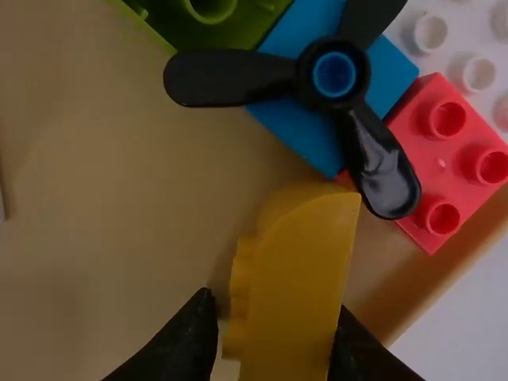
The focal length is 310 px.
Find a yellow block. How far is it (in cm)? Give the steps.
Position in the image: (290, 267)
Edge pixels: (232, 271), (341, 293)
Size in the image = sqrt((341 - 232)^2 + (293 - 271)^2) = 111 px
Real size: about 2.3 cm
Depth = focal length * real size / size in the image = 310 * 2.3 / 111 = 6.4 cm
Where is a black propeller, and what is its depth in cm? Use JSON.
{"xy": [329, 77], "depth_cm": 6.4}
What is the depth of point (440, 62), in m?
0.078
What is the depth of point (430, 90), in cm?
7.1
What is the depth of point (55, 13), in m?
0.083
